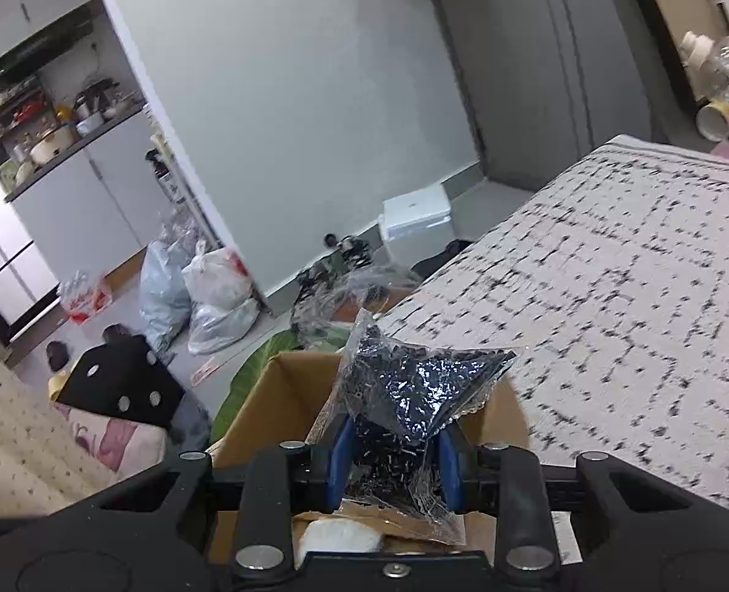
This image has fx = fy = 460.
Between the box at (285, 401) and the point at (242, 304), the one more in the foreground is the box at (285, 401).
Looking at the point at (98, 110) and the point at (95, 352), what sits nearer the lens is the point at (95, 352).
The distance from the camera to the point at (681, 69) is 0.51m.
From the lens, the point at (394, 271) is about 1.15m away.
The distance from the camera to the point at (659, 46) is 0.51m.
